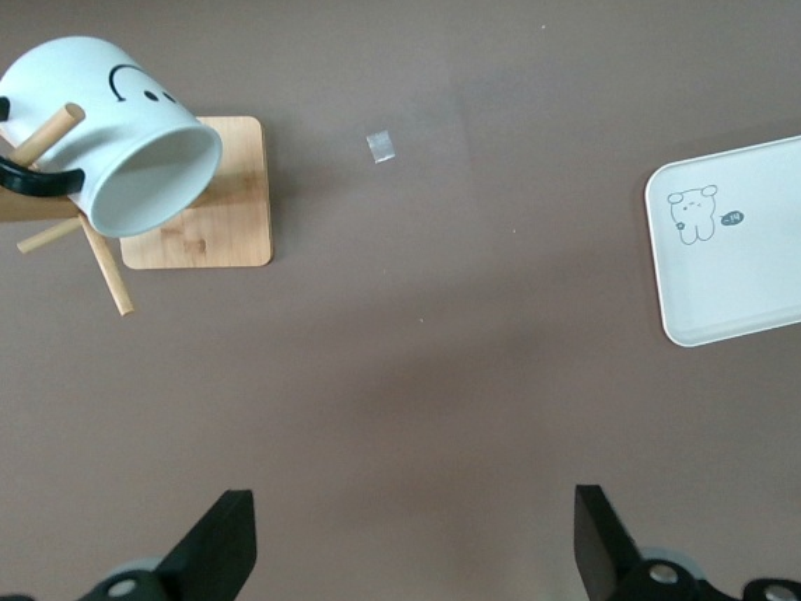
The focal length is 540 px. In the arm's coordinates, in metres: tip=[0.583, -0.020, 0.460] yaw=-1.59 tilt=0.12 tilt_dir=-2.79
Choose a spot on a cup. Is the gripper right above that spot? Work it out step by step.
Cup: pixel (157, 182)
Going straight down, the gripper lands at: (424, 266)
Offset right in the image: about -0.177 m
Offset up in the image: about 0.098 m
Image right, in the arm's axes = (cos(yaw), sin(yaw)) = (cos(-1.59), sin(-1.59)) = (-0.019, -1.000)
Image up, in the arm's axes = (-sin(yaw), cos(yaw)) = (1.000, -0.019)
Move = offset right * image right + offset up * image up = -0.177 * (-0.019, -1.000) + 0.098 * (1.000, -0.019) = (0.101, 0.175) m
Goal = tip + move = (0.583, -0.020) + (0.101, 0.175) = (0.684, 0.155) m
Distance to move = sqrt(0.101^2 + 0.175^2) = 0.202 m
Lined up (within 0.02 m)? 0.202 >= 0.02, so no
